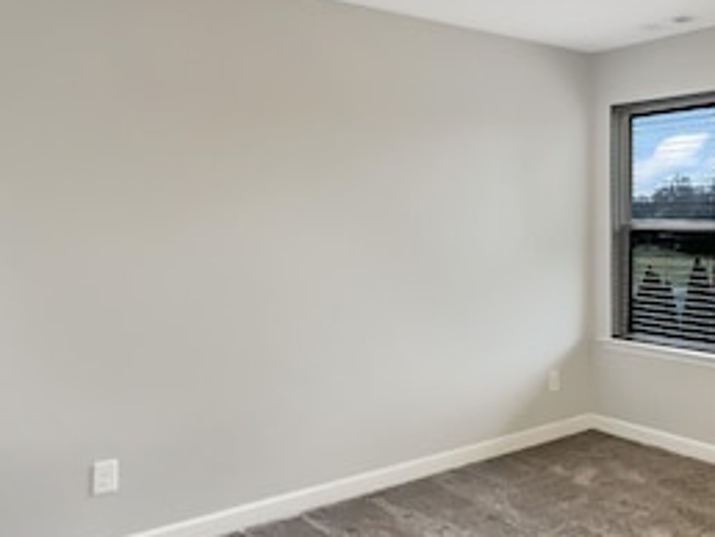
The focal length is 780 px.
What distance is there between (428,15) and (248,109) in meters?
1.06

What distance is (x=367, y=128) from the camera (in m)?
3.84

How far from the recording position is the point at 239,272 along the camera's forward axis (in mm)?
3559

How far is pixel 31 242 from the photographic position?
3.17 meters

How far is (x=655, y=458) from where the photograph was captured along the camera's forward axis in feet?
13.3

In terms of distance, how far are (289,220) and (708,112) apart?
90.1 inches

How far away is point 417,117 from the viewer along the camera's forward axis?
398cm

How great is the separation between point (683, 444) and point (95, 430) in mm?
2865

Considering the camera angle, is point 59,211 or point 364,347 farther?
point 364,347

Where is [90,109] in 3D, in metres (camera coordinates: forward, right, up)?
(3.23, -0.94, 0.60)

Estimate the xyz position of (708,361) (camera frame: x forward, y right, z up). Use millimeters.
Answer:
(3886, 1865, -499)

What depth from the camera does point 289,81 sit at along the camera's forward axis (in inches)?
143

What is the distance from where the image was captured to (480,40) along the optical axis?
4171 millimetres

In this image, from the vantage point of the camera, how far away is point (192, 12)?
11.2 ft

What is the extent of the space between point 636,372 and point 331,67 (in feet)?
7.91

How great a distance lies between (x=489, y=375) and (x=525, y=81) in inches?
65.5

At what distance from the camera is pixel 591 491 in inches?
144

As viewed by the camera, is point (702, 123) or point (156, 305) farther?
point (702, 123)

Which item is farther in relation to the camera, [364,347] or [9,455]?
[364,347]

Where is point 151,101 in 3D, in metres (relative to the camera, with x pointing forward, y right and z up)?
(3.34, -0.76, 0.66)

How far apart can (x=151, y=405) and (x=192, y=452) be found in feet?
0.88
